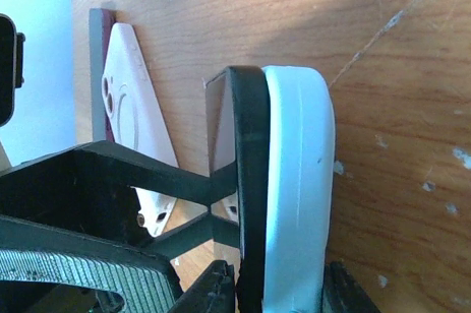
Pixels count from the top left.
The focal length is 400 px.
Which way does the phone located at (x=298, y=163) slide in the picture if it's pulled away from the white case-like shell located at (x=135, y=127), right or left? Right.
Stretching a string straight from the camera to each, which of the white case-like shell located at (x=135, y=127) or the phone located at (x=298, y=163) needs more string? The white case-like shell.
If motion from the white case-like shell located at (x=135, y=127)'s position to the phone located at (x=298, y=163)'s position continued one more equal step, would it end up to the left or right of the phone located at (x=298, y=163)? Right.
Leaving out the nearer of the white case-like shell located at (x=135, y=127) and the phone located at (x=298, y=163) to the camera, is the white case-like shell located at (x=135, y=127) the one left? Yes.
